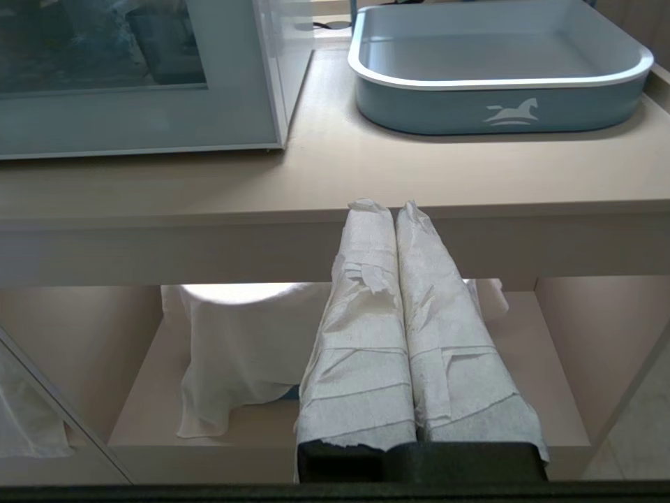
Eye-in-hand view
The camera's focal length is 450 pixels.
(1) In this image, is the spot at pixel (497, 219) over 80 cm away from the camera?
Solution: no
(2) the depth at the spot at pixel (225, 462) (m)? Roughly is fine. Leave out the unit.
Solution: 0.81
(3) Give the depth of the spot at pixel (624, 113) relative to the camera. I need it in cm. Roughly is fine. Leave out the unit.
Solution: 49
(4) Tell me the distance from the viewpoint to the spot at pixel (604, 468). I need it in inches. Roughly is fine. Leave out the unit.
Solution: 42
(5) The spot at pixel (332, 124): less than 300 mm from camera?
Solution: no
